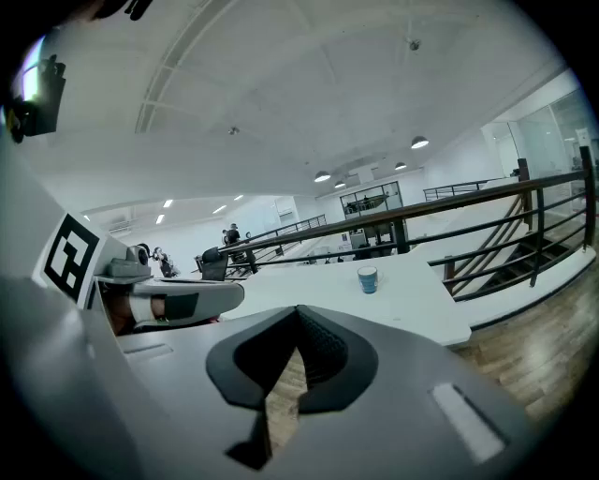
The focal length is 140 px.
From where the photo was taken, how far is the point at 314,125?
117.81 inches

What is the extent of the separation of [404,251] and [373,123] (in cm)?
429.7

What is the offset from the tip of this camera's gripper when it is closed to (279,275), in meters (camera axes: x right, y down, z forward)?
(-0.142, 0.223, 0.923)

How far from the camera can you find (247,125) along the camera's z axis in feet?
7.693

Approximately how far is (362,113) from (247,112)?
280.6 centimetres

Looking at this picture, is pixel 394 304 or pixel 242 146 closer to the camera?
pixel 394 304

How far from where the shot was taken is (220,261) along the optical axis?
159.0cm

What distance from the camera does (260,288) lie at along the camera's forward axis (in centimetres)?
88.4

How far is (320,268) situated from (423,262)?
60.6 cm

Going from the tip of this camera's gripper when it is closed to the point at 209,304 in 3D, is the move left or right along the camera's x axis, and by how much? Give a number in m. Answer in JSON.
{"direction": "left", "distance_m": 0.074}

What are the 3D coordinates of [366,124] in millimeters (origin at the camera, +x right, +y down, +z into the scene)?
(1895, -3218, 3143)

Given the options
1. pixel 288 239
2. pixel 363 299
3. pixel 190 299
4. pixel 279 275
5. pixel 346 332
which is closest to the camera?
pixel 346 332

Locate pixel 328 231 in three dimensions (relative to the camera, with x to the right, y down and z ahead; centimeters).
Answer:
(20.9, -5.1, 101.6)

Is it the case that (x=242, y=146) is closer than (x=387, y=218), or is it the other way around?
(x=387, y=218)

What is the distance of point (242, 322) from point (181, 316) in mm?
62

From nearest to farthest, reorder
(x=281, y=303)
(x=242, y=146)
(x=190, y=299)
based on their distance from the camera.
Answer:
1. (x=190, y=299)
2. (x=281, y=303)
3. (x=242, y=146)

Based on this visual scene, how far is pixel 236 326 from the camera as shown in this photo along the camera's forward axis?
0.240 ft

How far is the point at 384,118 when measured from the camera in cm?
285.9

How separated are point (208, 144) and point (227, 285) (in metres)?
3.251

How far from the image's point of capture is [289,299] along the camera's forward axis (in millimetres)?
656

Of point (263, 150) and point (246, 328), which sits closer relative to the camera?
point (246, 328)

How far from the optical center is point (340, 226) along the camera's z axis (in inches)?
38.04

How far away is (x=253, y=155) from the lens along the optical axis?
9.947 feet

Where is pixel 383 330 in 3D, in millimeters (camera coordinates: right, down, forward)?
(47, 52, 64)

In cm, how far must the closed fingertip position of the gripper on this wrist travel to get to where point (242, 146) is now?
356.9

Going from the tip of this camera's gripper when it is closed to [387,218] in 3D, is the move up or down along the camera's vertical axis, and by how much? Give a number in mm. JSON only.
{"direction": "up", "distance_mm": 175}

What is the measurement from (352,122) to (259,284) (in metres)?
4.399
